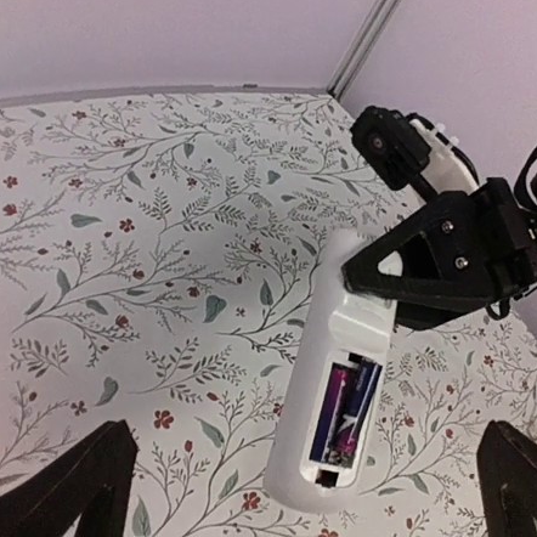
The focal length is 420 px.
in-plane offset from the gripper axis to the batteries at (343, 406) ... right: 1.6 cm, down: 5.3 cm
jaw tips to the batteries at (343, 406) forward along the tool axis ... 6.4 cm
